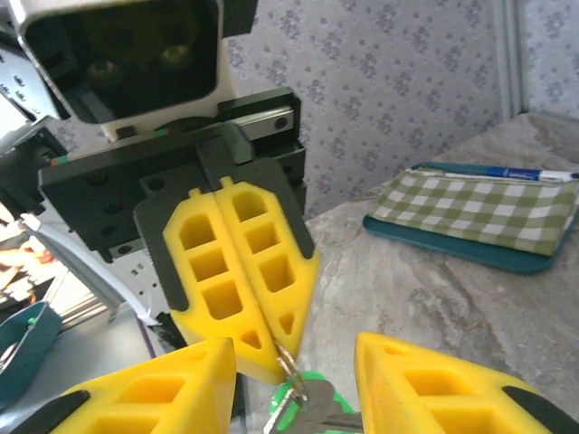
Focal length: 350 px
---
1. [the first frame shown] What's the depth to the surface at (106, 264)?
around 42.6 cm
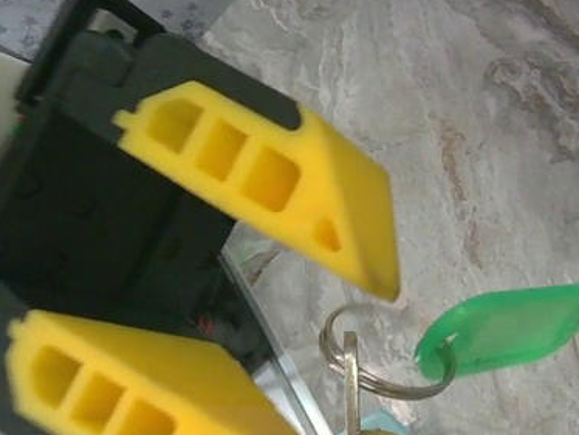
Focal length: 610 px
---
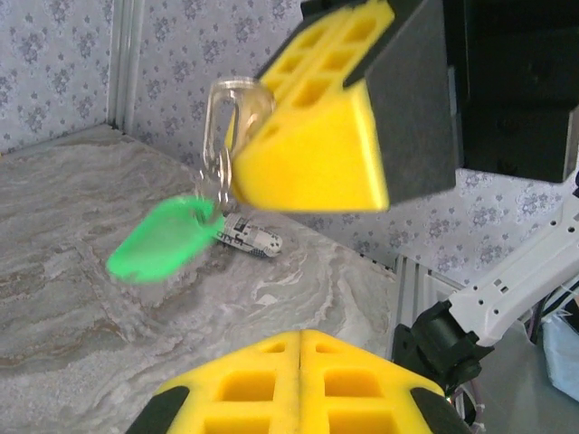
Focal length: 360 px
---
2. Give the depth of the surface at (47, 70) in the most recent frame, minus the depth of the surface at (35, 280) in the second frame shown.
48.4 cm
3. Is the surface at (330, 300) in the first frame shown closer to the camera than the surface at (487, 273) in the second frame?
nope
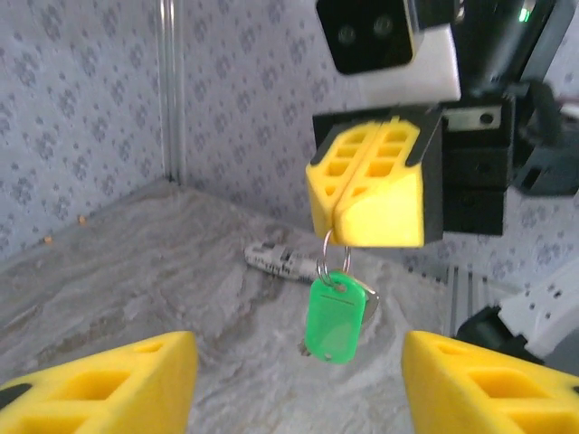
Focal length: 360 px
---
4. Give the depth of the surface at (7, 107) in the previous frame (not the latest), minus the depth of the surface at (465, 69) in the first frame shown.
-14.9 cm
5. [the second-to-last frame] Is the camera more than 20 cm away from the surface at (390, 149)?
nope
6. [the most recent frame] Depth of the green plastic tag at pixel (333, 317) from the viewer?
around 13.4 cm
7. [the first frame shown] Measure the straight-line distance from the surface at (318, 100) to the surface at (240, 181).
around 63.5 cm
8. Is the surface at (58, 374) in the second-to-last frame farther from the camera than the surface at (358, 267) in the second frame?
yep
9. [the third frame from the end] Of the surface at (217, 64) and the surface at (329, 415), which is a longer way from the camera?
the surface at (329, 415)
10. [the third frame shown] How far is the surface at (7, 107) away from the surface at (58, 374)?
around 48.5 cm
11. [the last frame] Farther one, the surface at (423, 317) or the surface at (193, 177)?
the surface at (193, 177)
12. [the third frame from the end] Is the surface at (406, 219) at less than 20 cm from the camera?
nope
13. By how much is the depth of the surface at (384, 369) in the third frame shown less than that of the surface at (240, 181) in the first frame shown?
5.2 cm
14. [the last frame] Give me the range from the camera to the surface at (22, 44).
around 54.5 cm
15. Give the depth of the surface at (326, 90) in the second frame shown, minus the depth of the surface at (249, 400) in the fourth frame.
9.3 cm
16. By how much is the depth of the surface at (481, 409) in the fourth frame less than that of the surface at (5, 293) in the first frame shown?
104.8 cm
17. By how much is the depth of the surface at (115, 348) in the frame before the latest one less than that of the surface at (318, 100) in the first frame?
29.9 cm
